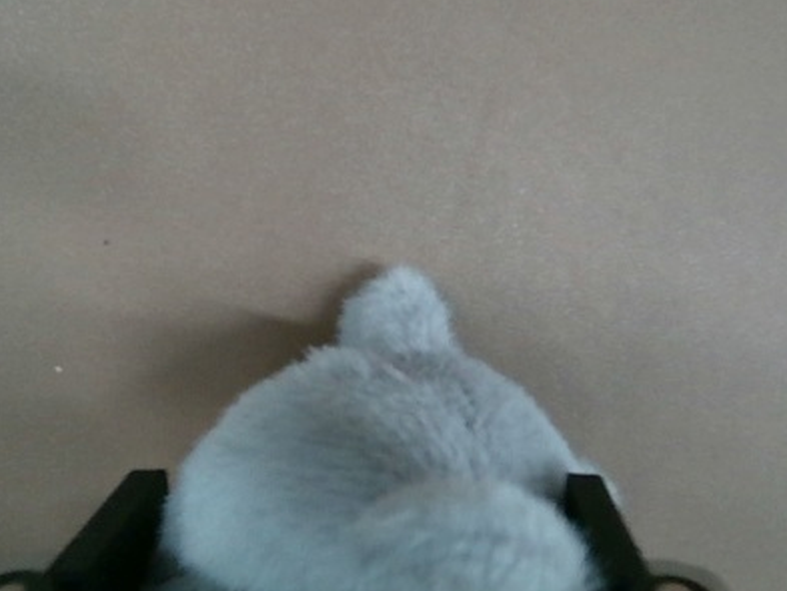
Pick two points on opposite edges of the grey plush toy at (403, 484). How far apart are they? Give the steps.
Physical size ≈ 7.0 cm
Opposite edges: (173, 484), (563, 484)
Size in pixels = 563 − 173 = 390 px
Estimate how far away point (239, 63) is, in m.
0.17
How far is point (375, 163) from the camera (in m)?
0.17
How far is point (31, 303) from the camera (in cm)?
15.8
